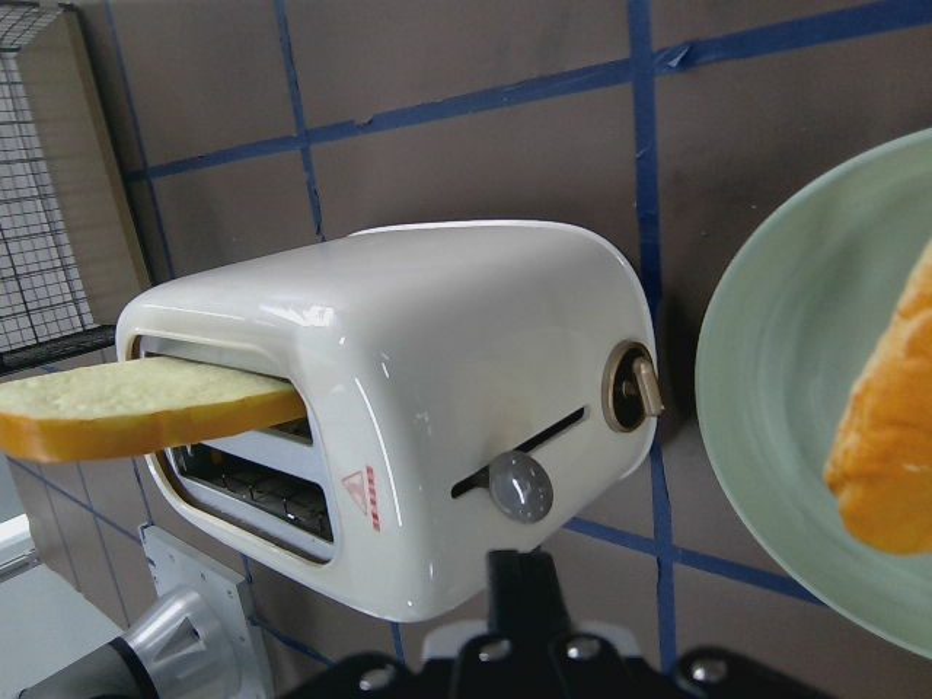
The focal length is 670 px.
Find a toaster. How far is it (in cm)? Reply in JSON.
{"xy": [468, 360], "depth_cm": 25.7}
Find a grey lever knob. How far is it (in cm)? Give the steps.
Pixel: (519, 481)
Opposite edges: (520, 452), (520, 520)
Apparent size = 520 - 452 = 68 px
Actual size ~ 2.5 cm
Distance from the camera = focal length * actual size / apparent size = 670 * 2.5 / 68 = 24.6 cm
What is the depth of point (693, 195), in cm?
31.5
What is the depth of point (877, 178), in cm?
25.4
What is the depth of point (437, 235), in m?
0.36
